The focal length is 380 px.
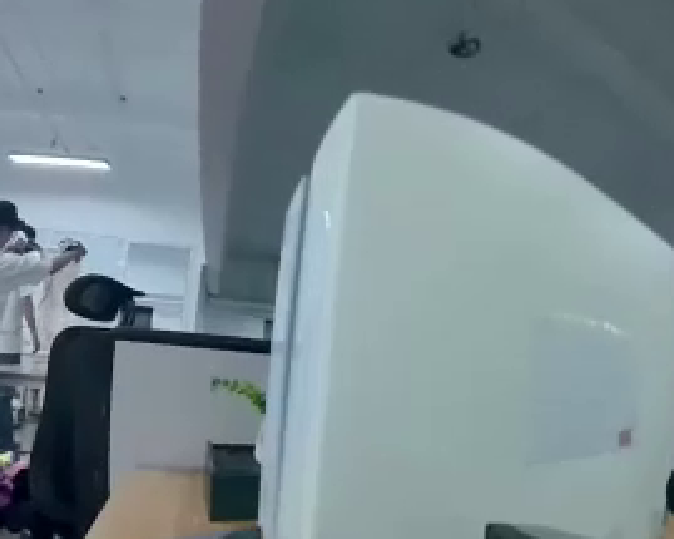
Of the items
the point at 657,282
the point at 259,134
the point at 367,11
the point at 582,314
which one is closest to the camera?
the point at 582,314

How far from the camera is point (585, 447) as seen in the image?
111 mm

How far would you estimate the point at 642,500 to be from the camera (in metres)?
0.115

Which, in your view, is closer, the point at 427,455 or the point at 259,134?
the point at 427,455

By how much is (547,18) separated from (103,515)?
3421 millimetres

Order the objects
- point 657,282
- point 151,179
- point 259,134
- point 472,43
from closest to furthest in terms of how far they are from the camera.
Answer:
point 657,282 < point 472,43 < point 259,134 < point 151,179

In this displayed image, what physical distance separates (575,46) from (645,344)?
133.98 inches

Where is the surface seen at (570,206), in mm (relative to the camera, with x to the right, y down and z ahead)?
(88, -27, 130)

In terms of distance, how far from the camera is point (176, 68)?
3546mm

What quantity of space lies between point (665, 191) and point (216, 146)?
4.819 meters

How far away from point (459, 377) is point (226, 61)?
1801 millimetres

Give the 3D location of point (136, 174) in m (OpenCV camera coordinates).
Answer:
(-2.668, -1.333, 4.869)

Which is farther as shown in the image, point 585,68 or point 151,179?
point 151,179

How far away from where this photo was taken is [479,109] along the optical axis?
337.2cm

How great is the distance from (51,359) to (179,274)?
14.505 ft

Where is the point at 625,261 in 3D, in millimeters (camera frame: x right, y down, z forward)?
(122, -8, 136)

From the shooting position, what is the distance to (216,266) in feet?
17.168

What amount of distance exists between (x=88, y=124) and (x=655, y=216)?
7061mm

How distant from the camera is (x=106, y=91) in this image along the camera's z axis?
3.786 metres

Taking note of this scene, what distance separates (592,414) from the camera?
0.115 meters

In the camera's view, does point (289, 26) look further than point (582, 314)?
Yes

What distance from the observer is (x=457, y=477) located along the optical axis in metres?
0.095

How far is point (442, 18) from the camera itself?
256.8 cm
